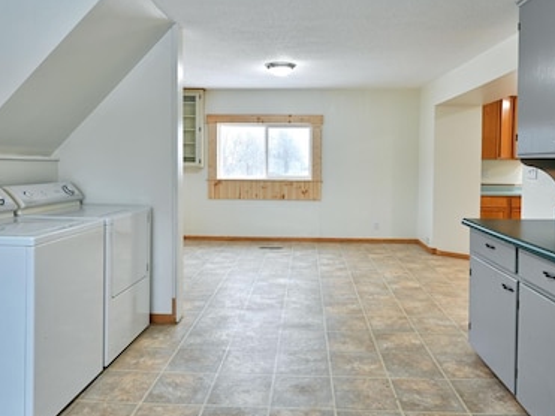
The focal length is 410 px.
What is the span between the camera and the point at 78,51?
2.56 meters

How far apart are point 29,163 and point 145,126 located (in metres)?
0.84

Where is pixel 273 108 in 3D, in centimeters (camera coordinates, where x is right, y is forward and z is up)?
(-7, 619, 153)

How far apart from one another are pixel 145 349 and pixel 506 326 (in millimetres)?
2225

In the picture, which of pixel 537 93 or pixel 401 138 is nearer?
pixel 537 93

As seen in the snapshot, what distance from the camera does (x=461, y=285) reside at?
427 cm

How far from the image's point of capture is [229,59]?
4187mm

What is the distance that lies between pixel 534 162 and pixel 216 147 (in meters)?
4.52

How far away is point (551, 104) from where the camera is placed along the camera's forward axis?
2.23 m

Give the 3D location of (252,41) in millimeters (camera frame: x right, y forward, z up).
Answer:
(-225, 3534, 1476)

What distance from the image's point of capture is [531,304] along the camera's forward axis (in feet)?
6.45

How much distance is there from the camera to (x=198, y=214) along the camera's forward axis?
6.50 m

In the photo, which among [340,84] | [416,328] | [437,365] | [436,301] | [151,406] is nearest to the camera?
[151,406]

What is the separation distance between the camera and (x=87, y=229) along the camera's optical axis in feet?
7.69

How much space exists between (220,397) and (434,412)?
111 cm

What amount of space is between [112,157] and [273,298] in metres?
1.87

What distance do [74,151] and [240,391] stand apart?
2.19 m

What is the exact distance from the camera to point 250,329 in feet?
10.6

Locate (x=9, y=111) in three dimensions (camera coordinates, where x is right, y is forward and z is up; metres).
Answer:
(-1.65, 2.55, 0.60)

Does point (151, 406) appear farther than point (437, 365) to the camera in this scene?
No

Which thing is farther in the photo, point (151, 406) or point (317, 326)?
point (317, 326)

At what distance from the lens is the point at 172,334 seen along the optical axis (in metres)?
3.15

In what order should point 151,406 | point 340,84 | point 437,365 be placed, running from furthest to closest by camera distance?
point 340,84 → point 437,365 → point 151,406
